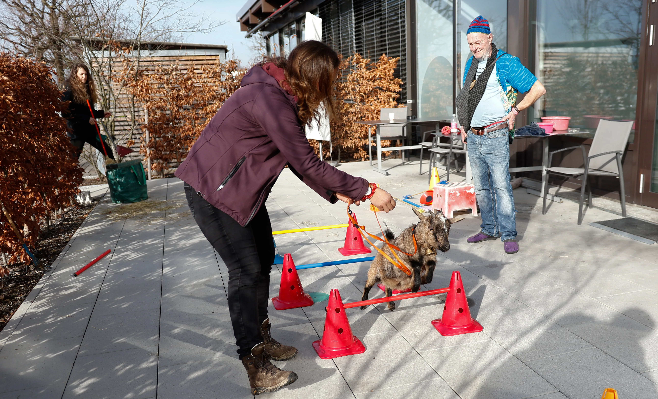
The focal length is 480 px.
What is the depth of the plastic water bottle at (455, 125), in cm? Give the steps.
Edge pixels: (453, 114), (456, 133)
Actual size ~ 31.0 cm
Size in pixels = sqrt((456 - 453)**2 + (133 - 114)**2) = 19 px
Depth = focal length * actual size / size in pixels = 480 * 31.0 / 19 = 783.2 cm
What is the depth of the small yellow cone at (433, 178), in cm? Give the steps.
Edge pixels: (435, 166), (431, 190)
Actual size ~ 32.2 cm
Size in pixels = sqrt((435 - 431)**2 + (190 - 166)**2) = 24 px
Depth = focal length * actual size / size in pixels = 480 * 32.2 / 24 = 644.0 cm
